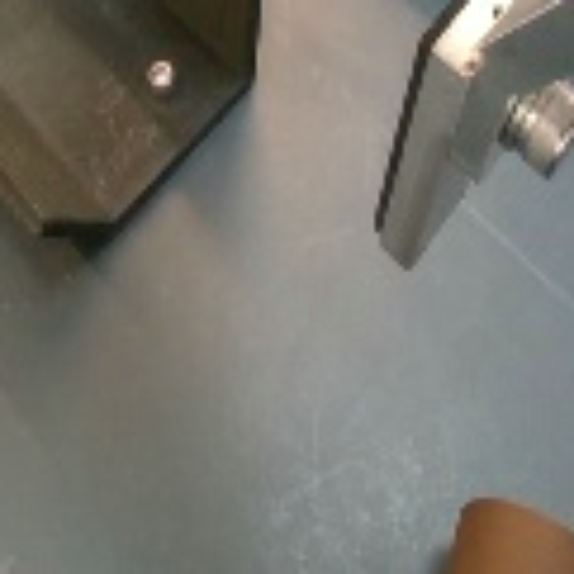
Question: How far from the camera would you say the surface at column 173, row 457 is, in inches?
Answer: About 9.5 in from the camera.

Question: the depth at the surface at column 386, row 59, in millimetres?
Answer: That's 311 mm.

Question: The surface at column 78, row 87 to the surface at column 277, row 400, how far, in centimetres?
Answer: Roughly 12.0 cm.

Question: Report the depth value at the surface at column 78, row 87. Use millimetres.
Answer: 280 mm from the camera.

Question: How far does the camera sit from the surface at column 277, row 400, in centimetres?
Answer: The depth is 25.2 cm.

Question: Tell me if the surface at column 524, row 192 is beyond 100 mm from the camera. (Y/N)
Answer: Y

